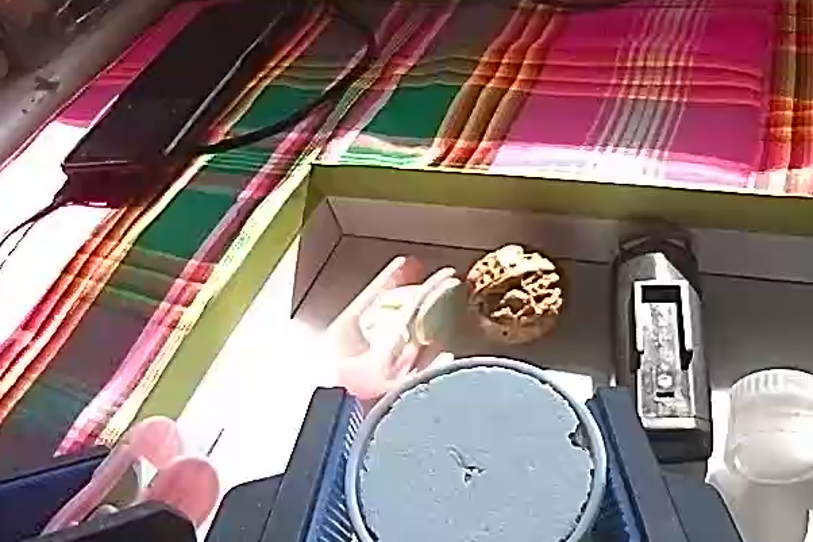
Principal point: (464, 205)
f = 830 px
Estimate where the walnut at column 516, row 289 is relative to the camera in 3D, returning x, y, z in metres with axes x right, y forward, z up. (0.016, 0.237, -0.024)
